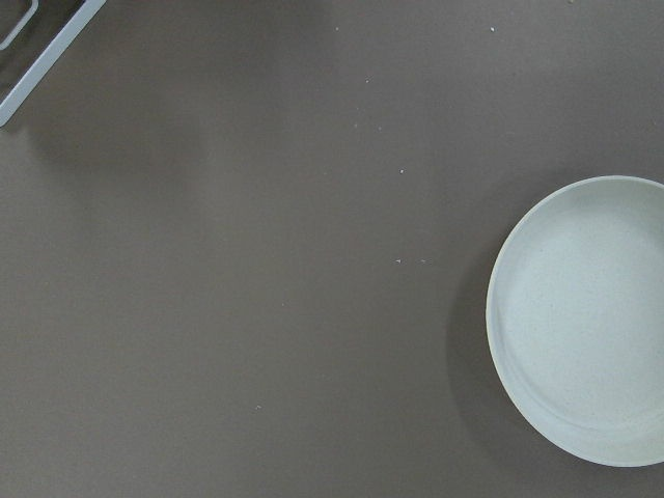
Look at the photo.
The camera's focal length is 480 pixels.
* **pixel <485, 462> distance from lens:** 13.5 in
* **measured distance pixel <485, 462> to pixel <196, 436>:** 8.0 in
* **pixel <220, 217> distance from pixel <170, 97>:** 3.7 in
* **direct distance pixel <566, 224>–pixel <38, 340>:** 14.9 in
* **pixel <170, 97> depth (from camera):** 13.5 in
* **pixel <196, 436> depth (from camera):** 12.8 in
